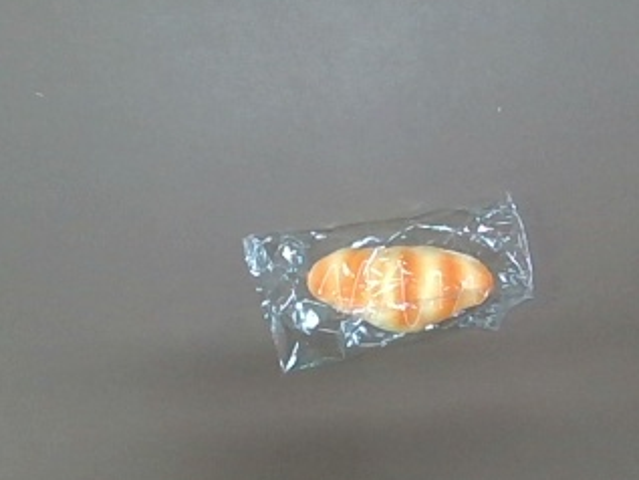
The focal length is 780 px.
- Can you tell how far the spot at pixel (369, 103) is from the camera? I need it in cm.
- That's 56.3 cm.
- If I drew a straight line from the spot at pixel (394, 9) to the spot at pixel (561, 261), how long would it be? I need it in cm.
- It comes to 21.8 cm.
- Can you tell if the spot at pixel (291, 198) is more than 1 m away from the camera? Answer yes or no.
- No
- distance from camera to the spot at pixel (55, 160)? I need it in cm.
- About 57.6 cm.
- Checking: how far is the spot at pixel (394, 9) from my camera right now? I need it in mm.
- That's 555 mm.
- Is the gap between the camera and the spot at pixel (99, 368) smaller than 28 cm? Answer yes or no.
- No
